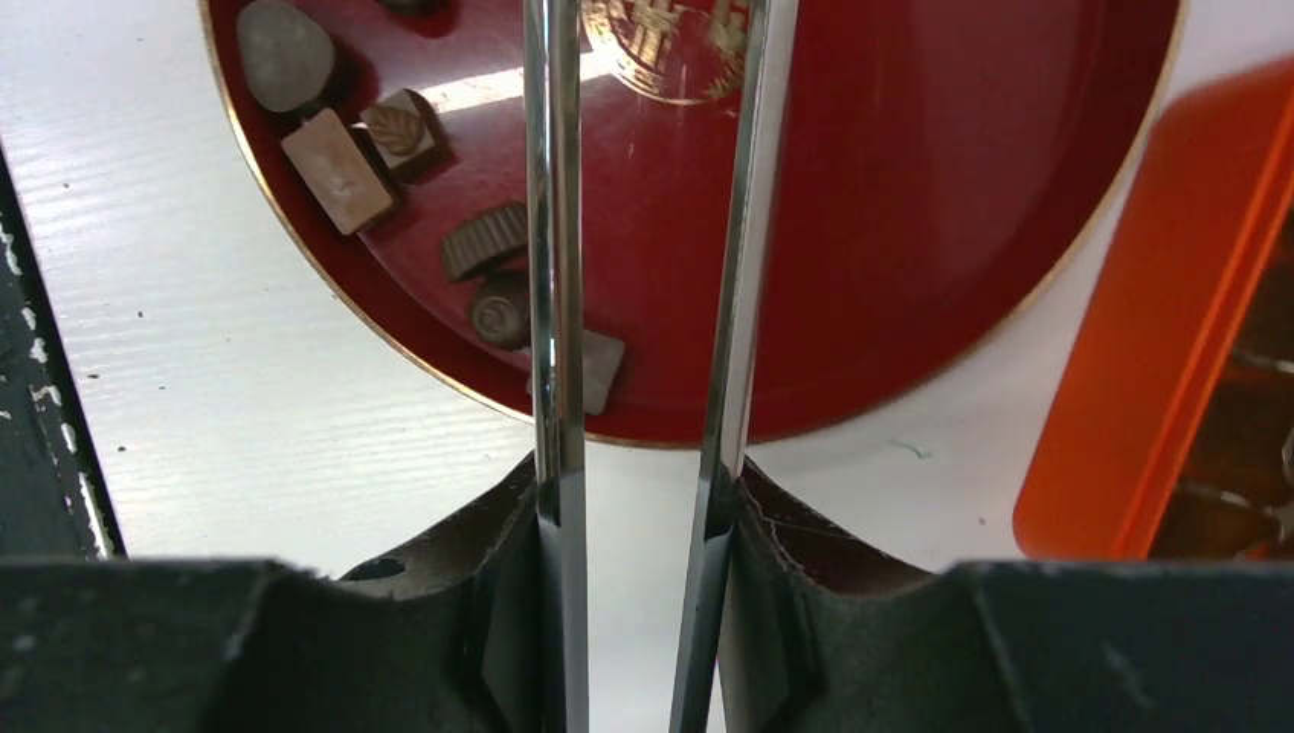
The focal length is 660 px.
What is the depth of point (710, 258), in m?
0.234
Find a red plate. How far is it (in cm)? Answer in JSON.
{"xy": [972, 103], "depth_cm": 22.5}
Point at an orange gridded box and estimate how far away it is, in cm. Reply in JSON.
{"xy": [1162, 477], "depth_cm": 19.1}
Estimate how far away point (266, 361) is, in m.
0.245
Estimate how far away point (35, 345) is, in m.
0.244
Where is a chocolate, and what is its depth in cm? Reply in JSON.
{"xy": [344, 182], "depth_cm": 21.6}
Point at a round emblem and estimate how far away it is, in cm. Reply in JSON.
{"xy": [676, 38], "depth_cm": 22.2}
